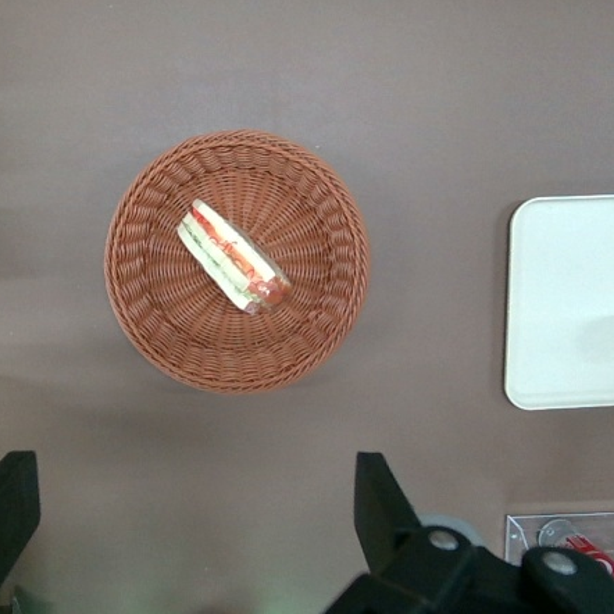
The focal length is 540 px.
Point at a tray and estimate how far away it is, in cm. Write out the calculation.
Pixel: (585, 295)
Edge pixels: (593, 196), (593, 406)
Apparent size = 406 − 196 = 210 px
Physical size ≈ 25.3 cm
Depth = focal length × physical size ÷ apparent size = 540 × 25.3 ÷ 210 = 65.1 cm
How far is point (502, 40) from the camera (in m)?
0.588
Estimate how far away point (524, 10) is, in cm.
58.4
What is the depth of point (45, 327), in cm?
63.1
